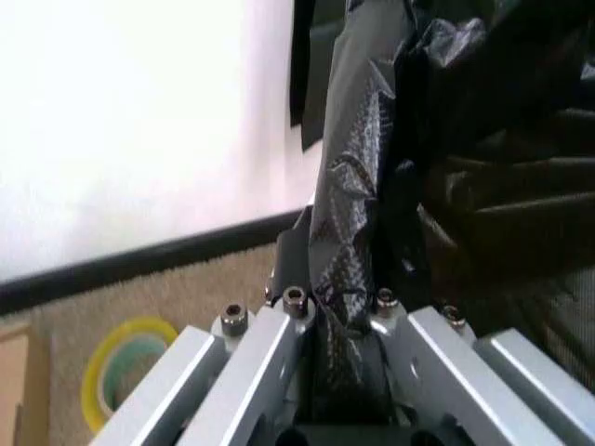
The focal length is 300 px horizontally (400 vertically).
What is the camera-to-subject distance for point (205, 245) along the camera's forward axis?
49.0cm

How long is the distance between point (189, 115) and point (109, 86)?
8.2cm

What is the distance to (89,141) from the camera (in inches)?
12.87

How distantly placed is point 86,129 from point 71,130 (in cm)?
1.4

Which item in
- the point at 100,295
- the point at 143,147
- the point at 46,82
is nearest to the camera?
the point at 46,82

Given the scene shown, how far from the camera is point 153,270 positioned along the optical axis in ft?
1.56

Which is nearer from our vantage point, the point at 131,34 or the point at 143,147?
the point at 131,34

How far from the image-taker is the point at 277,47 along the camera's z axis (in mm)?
344

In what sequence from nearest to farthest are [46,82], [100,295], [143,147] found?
1. [46,82]
2. [143,147]
3. [100,295]

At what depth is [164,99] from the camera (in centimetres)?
33.1

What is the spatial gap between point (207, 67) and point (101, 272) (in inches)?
11.27

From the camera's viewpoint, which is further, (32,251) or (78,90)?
(32,251)

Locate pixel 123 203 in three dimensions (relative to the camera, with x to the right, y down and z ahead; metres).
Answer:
(-0.224, -0.022, 0.391)

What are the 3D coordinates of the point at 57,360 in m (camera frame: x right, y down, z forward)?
(-0.318, 0.136, 0.399)

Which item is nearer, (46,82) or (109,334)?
(46,82)

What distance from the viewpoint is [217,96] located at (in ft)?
1.16

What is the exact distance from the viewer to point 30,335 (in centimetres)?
37.8

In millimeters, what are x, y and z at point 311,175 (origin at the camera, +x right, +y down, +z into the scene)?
(28, -62, 499)

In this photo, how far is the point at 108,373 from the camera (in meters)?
0.39

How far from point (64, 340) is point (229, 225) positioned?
0.837 feet

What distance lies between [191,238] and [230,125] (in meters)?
0.17

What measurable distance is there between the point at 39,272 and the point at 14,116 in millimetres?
193

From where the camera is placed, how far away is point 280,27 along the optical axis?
1.086 ft
